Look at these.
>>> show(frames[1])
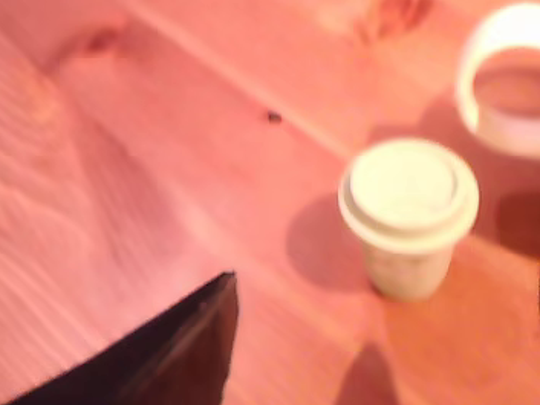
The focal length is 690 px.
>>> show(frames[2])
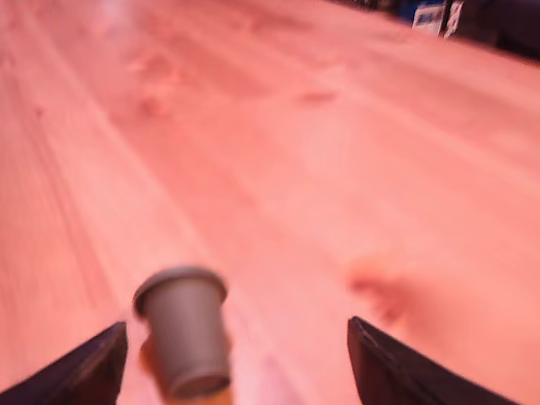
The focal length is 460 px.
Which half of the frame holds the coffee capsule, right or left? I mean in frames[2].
left
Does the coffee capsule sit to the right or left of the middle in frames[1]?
right
